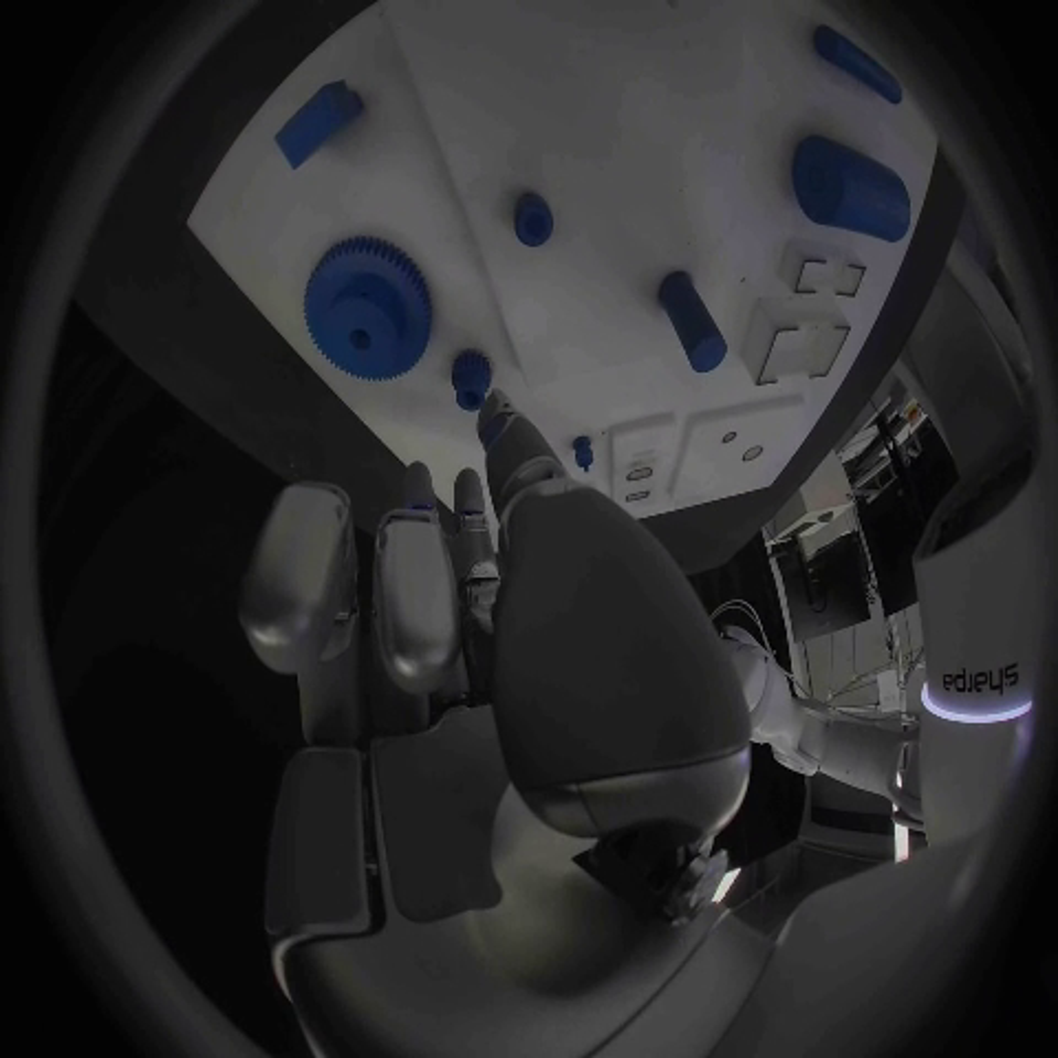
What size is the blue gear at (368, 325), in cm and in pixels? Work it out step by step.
Real span ≈ 5.8 cm
Endpoints: (368, 236), (368, 380)
Span in the image = 380 - 236 = 144 px
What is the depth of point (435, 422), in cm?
19.3
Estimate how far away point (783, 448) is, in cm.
23.7
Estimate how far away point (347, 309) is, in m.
0.101
